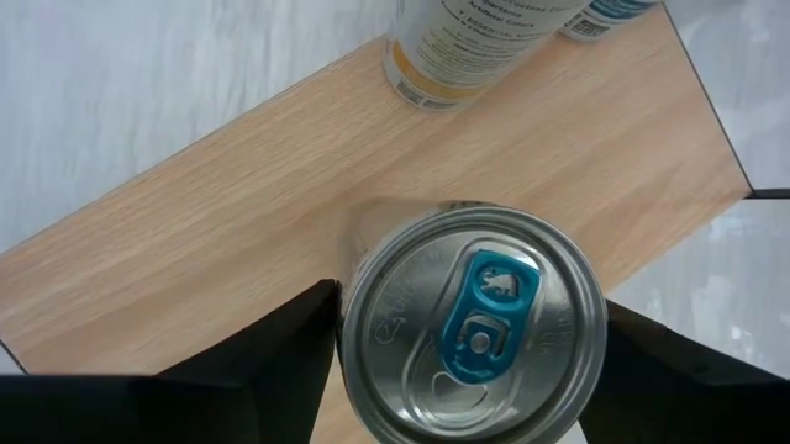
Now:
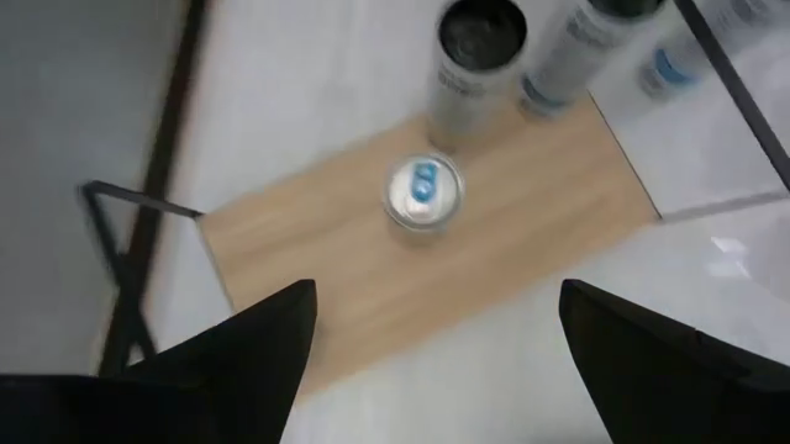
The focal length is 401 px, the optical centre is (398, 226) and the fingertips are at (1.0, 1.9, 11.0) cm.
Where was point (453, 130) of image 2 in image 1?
[463, 76]
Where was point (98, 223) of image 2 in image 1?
out of view
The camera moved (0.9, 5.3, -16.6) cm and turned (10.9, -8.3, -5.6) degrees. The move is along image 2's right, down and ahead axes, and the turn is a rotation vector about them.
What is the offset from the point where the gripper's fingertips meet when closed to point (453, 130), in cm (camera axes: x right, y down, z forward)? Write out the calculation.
Same point in image 1: (463, 76)
Lens distortion: small
Corrected for the turn = (463, 76) rotated by (-10.9, 8.3, 5.6) degrees = (530, 164)
Shift in x = 530 - 453 = 77 px
Pixels from centre = 530 - 398 = 132 px
Depth = (focal length * move right - pixels from centre * move ahead) / shift = (401 * 0.9 - 132 * (-16.6)) / 77 = (360.9 - (-2191.2)) / 77 = 2552.1 / 77 = 33.1 cm
Right of the camera = (x - centre x) * depth / focal length = (453 - 398) * 33.1 / 401 = 4.5 cm
Down from the camera = (y - centre y) * depth / focal length = (130 - 226) * 33.1 / 401 = -7.9 cm
From the fingertips = (right, down, depth) - fingertips = (4.5, -7.9, 33.1) - (1.0, 1.9, 11.0) = (3.5, -9.8, 22.1) cm
Between the fingers? no
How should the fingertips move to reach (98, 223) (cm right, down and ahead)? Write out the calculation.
Same point in image 1: out of view, so can't triangulate
Depth by eye ~ 25.5 cm
Right of the camera ~ -19.4 cm
Down from the camera ~ -0.2 cm
From the fingertips = (right, down, depth) - fingertips = (-19.4, -0.2, 25.5) - (1.0, 1.9, 11.0) = (-20.4, -2.1, 14.5) cm
Between the fingers? no
